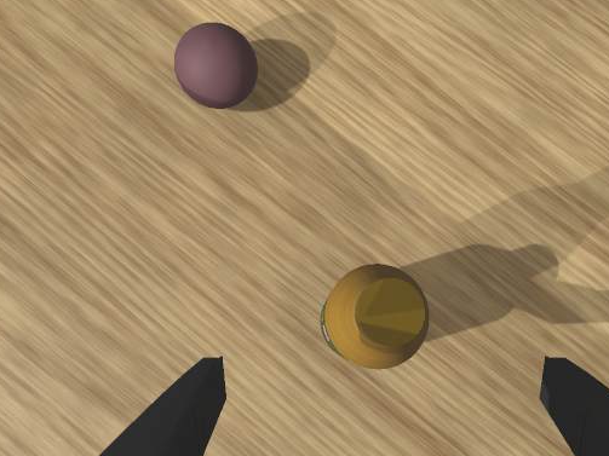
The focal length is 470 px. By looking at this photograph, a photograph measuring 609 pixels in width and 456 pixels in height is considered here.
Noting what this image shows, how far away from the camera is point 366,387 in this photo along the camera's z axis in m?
0.318

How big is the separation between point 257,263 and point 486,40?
258mm

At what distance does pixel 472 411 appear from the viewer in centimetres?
31.4

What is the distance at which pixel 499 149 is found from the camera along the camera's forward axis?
0.357 meters

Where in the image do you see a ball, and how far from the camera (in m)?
(216, 65), 0.314 m

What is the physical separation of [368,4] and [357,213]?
0.176 m

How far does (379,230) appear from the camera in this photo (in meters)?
0.343

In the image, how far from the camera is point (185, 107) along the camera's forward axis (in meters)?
0.365

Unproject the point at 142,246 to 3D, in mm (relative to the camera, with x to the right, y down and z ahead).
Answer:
(-112, 13, 341)

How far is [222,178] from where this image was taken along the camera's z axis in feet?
1.155

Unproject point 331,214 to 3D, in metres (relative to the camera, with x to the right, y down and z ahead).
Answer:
(0.021, -0.010, 0.346)

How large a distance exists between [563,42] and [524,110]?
0.073 metres

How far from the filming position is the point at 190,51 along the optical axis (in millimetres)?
315

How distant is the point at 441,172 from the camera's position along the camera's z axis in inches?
13.89

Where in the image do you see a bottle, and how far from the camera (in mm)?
(375, 316), 203 mm
